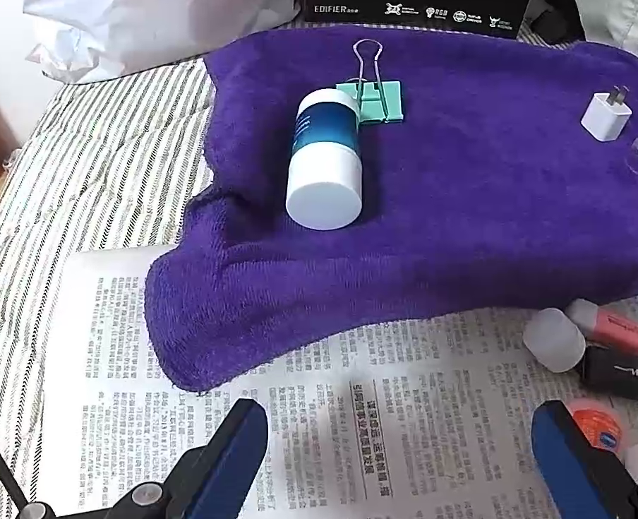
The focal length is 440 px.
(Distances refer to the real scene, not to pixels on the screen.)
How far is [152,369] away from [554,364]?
0.587 feet

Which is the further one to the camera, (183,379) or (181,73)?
(181,73)

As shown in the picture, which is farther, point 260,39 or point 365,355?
point 260,39

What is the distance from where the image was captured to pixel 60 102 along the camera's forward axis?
0.317 meters

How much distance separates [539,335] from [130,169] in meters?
0.253

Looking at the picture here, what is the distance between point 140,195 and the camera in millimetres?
245

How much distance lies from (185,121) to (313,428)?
0.220 meters

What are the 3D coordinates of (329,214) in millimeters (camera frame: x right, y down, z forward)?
(5, -22, 208)

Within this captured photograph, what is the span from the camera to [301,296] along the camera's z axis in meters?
0.168

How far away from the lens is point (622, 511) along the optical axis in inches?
2.12

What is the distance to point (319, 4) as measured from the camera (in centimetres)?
34.8

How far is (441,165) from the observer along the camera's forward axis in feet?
0.803

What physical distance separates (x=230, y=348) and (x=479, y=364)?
0.357 ft

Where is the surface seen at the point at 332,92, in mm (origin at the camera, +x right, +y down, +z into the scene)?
(5, -93, 230)

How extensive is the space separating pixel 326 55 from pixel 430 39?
0.077m

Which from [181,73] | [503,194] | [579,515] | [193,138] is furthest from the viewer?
[181,73]

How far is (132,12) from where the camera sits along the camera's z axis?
0.871 feet

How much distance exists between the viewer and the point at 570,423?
0.279 feet

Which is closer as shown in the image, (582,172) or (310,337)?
(310,337)

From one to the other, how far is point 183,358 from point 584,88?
1.160ft

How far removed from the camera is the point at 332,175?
19.4 cm

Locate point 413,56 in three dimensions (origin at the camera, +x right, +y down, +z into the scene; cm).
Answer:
(6.3, -15.1, 29.0)

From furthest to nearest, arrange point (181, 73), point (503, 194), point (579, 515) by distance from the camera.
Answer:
1. point (181, 73)
2. point (503, 194)
3. point (579, 515)
